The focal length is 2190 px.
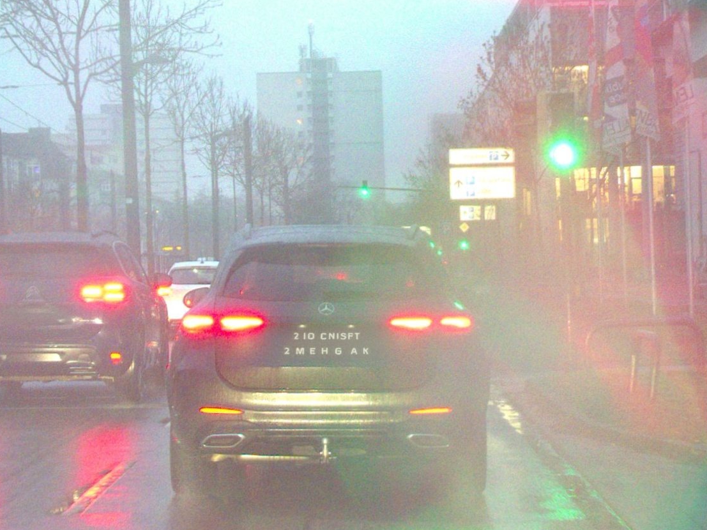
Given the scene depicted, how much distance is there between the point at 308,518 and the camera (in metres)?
11.8

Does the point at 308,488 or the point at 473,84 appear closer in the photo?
the point at 308,488

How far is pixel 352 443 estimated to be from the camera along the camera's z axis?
11.9 metres

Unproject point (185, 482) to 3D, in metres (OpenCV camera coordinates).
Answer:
(-0.91, 1.17, 11.85)

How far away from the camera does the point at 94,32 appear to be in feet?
154

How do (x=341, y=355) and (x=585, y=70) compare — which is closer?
(x=341, y=355)

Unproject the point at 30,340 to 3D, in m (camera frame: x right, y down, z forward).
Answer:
(-2.94, 0.68, 20.03)

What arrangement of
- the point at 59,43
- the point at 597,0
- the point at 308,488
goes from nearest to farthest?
the point at 308,488
the point at 59,43
the point at 597,0

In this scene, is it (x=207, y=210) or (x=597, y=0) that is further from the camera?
(x=597, y=0)

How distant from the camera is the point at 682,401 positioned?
1770 cm

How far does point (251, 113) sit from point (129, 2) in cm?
3682

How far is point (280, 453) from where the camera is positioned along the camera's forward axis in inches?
467

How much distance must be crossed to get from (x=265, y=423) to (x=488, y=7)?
182ft

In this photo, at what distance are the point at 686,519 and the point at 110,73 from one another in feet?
117

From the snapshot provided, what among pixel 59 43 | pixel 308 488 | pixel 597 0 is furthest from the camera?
pixel 597 0

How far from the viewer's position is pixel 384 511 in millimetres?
11797

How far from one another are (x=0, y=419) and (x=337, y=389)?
866 cm

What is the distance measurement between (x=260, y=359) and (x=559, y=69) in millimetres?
55363

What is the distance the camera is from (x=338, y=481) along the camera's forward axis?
38.7 ft

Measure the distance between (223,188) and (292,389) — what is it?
1150 mm

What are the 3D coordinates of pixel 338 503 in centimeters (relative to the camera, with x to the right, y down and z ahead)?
(-8, 128, 1184)

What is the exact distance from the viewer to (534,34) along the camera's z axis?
218 ft

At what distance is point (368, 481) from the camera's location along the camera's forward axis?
38.8 feet
